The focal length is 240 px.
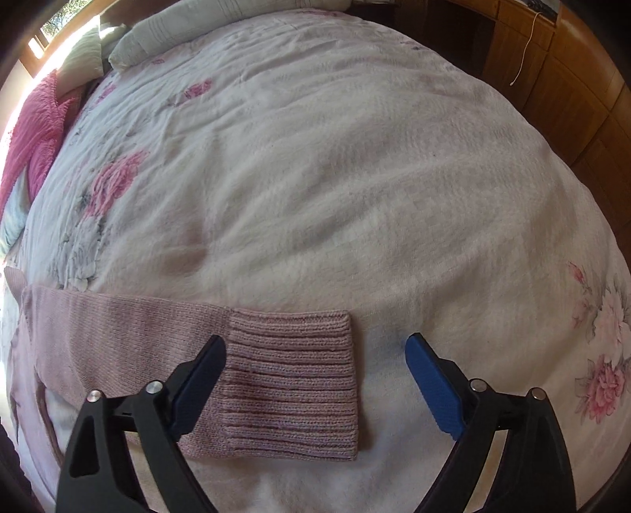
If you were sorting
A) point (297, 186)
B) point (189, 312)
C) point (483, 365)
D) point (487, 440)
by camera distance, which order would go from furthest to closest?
point (297, 186) → point (189, 312) → point (483, 365) → point (487, 440)

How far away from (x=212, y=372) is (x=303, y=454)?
2.33 inches

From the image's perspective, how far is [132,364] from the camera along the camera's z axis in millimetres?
112

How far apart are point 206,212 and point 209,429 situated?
13.8cm

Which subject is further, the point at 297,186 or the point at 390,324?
the point at 297,186

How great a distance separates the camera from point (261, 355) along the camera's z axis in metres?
0.109

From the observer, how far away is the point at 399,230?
0.123 meters

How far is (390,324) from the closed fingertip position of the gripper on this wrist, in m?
0.041

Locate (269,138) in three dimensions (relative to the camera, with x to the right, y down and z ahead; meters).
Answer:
(-0.036, -0.102, 0.169)

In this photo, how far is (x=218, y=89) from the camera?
23.8 centimetres

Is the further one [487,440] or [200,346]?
[200,346]

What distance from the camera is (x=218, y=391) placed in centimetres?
10.2

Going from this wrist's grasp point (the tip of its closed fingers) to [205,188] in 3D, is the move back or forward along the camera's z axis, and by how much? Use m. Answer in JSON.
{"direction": "forward", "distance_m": 0.035}

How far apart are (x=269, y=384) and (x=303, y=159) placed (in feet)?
0.447

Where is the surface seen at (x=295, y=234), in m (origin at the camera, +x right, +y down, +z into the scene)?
(-0.011, -0.019, 0.132)

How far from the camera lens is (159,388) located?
59 millimetres

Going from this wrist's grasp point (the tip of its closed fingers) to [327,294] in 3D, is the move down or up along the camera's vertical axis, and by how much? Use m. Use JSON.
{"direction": "up", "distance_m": 0.024}

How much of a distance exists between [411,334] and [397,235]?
5.1cm

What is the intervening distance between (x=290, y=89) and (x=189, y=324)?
0.779ft

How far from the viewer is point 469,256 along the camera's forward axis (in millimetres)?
112

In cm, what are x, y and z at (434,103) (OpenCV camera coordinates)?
(10.5, -14.5, 15.8)

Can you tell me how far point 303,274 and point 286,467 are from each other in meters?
0.105

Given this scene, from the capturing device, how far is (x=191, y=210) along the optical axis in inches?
6.25

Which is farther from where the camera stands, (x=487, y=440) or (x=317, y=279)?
(x=317, y=279)

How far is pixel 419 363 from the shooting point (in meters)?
0.087

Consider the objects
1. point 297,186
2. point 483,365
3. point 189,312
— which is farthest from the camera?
point 297,186

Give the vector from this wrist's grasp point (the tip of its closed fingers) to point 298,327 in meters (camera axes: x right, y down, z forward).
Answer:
(-0.009, -0.008, -0.017)
